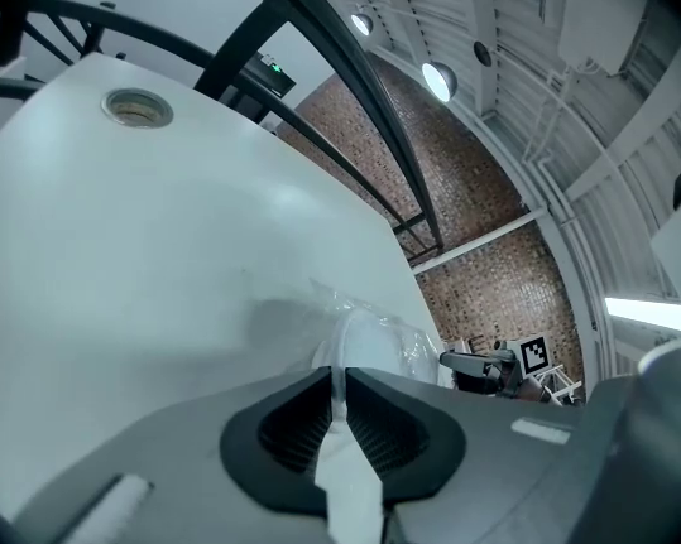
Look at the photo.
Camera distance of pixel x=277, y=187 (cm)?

Approximately 20.6 cm.

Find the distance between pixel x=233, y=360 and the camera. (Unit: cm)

Approximately 9.6 cm.

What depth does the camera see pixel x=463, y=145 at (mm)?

Approximately 2492 mm.

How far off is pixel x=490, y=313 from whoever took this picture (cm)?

Approximately 228.6 cm.

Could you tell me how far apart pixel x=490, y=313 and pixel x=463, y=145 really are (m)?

Approximately 2.660 m.

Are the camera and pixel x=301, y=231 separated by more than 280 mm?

No.

